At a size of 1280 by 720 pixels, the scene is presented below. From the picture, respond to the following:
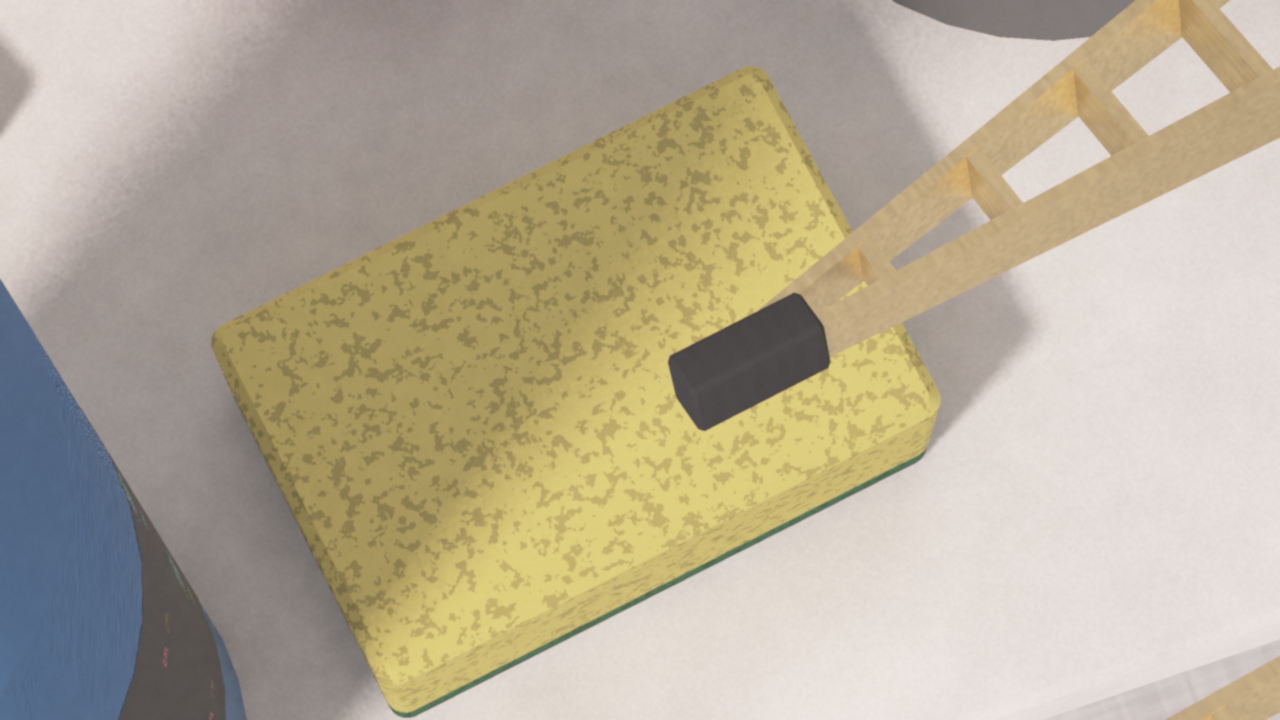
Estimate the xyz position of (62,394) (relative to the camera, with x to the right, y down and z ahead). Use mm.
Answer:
(-70, 4, 522)

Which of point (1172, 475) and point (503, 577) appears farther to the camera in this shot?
point (1172, 475)

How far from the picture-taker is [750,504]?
0.701m

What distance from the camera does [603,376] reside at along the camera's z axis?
2.312 ft

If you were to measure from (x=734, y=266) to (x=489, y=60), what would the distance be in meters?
0.076

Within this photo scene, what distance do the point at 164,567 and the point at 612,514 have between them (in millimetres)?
102

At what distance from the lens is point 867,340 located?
70.6 centimetres

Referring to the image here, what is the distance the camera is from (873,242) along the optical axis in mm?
467

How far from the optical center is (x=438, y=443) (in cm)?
70.2

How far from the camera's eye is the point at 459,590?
2.286 ft

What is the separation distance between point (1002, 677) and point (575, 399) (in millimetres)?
92

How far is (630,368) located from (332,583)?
6.0 cm

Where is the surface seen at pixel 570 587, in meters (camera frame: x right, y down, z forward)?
(-0.011, 0.037, 0.697)

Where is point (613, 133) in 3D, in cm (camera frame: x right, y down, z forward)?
(-0.4, -3.8, 71.5)

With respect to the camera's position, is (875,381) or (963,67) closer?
(875,381)

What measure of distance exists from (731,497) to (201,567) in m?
0.099

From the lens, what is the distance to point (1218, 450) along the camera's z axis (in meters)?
0.743

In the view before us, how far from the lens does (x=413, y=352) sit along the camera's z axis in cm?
70.6

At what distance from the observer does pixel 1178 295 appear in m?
0.749

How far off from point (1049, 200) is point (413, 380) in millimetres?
253
